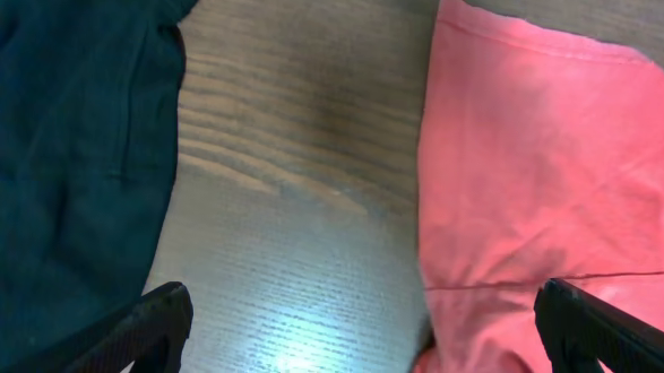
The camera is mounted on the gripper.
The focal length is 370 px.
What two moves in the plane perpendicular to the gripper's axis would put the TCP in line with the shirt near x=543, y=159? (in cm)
Right: 12.0cm; down: 2.9cm
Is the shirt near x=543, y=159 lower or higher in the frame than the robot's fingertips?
Higher
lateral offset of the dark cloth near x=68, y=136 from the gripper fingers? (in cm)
Left: 19.1cm
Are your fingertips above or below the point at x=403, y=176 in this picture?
Below
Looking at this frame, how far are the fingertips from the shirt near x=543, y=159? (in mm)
197mm
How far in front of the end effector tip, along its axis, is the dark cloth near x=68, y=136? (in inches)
5.9in
